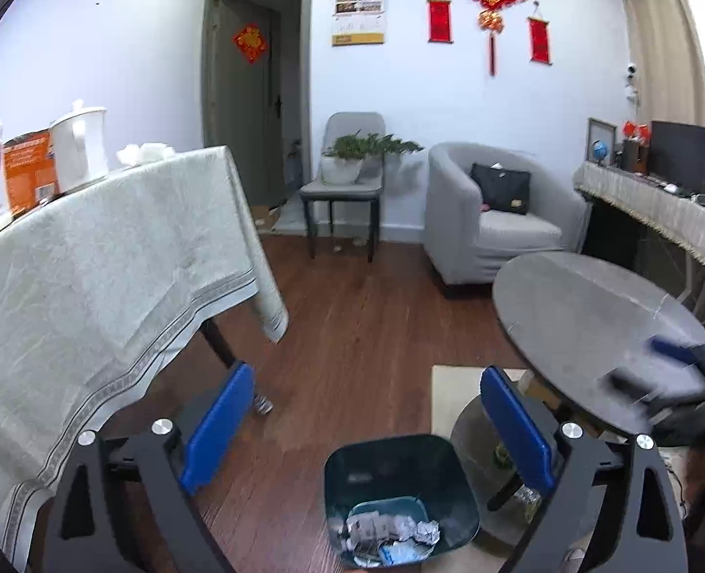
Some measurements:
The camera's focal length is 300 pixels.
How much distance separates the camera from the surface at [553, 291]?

Around 40.3 centimeters.

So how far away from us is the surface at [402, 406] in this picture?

Around 83.7 centimeters.

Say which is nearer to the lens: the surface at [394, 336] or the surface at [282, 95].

The surface at [394, 336].

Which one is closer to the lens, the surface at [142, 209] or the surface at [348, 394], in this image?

The surface at [142, 209].

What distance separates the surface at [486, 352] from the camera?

Around 101.4 centimeters.

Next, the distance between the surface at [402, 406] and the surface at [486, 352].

Around 40.6 centimeters.

